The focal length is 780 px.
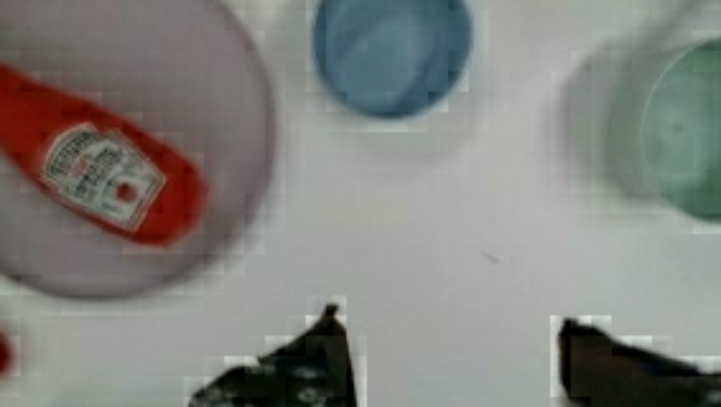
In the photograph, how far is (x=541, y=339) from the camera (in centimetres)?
57.6

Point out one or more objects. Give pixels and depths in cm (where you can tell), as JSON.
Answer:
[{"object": "blue bowl", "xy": [393, 31]}, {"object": "ketchup bottle", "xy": [62, 164], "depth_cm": 49.0}]

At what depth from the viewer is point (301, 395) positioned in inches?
4.75

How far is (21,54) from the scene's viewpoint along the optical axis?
0.536m

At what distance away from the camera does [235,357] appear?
557 millimetres

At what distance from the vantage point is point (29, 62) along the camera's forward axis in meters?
0.536

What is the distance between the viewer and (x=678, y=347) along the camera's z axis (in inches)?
23.04

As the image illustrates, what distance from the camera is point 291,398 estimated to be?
119 millimetres
